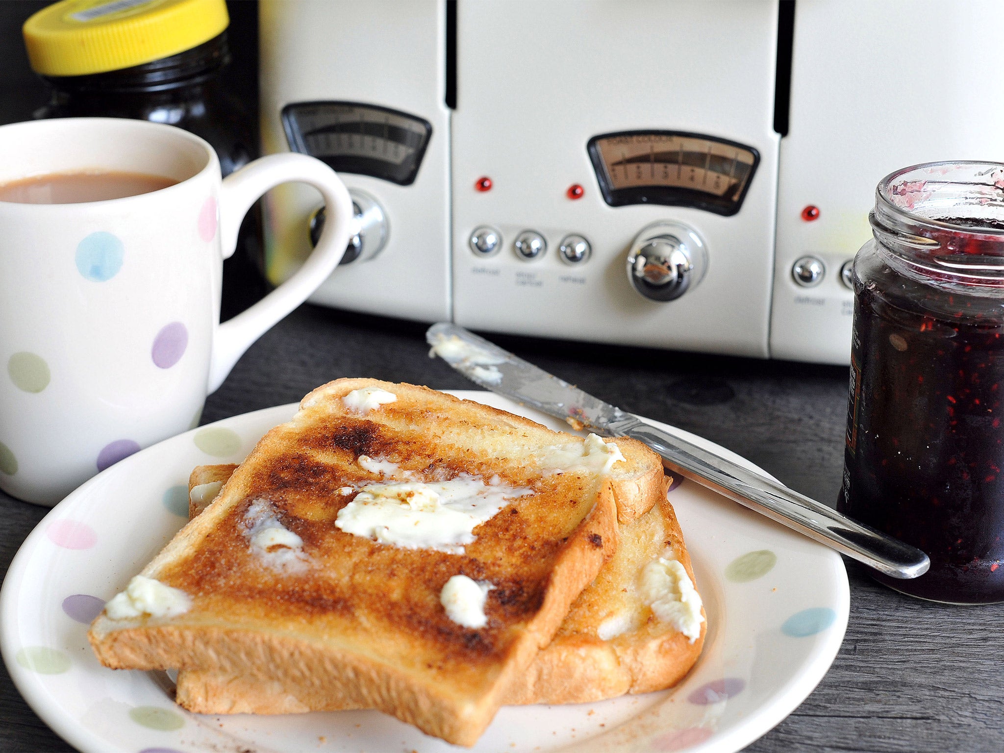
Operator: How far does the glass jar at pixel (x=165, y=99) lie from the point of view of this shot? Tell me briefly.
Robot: Depth: 49.0 centimeters.
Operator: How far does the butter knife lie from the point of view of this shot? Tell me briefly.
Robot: Roughly 41.1 centimeters.
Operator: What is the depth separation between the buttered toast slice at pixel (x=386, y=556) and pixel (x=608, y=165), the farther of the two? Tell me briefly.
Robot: By about 11.8 centimeters.
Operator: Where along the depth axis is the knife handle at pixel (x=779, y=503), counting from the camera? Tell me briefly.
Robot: Depth: 38.6 centimeters.
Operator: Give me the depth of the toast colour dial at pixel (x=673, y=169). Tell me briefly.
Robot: Maybe 46.5 centimeters.
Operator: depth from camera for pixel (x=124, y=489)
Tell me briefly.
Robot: Looks like 40.1 centimeters.
